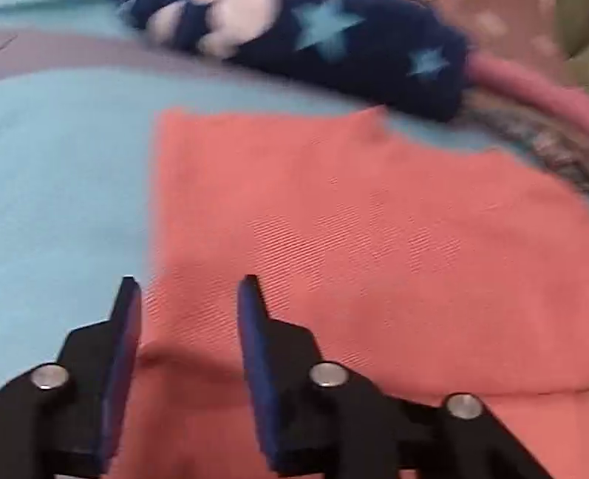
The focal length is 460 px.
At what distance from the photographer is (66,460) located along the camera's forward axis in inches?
2.47

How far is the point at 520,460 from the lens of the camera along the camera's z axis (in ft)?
0.212

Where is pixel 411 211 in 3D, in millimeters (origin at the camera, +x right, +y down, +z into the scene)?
(71, -15, 270)

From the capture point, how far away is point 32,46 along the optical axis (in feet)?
1.086

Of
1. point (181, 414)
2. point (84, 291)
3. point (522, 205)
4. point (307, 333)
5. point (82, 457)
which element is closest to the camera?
point (82, 457)

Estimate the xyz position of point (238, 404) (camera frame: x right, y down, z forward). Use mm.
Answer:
(-18, 62, 161)

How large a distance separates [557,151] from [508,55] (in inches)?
24.49

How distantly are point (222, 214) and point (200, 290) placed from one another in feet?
0.155

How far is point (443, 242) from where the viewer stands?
10.33 inches

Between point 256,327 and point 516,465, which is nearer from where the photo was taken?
point 516,465

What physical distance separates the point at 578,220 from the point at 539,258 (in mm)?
91

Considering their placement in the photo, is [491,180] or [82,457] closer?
[82,457]

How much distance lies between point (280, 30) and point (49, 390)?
36.8 cm

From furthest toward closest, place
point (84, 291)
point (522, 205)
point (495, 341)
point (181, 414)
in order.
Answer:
point (522, 205) > point (495, 341) > point (84, 291) > point (181, 414)

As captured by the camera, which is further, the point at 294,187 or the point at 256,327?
the point at 294,187

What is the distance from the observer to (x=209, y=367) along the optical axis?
0.164 metres

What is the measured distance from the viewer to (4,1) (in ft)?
1.372

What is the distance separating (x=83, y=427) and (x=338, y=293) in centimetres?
15.5

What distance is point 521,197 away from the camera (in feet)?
1.063

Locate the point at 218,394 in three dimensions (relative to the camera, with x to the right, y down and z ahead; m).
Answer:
(-0.026, 0.058, 0.160)

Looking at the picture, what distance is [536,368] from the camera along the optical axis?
0.736 ft

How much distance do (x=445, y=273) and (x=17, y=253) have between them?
219mm

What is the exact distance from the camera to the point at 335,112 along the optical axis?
33.7 cm
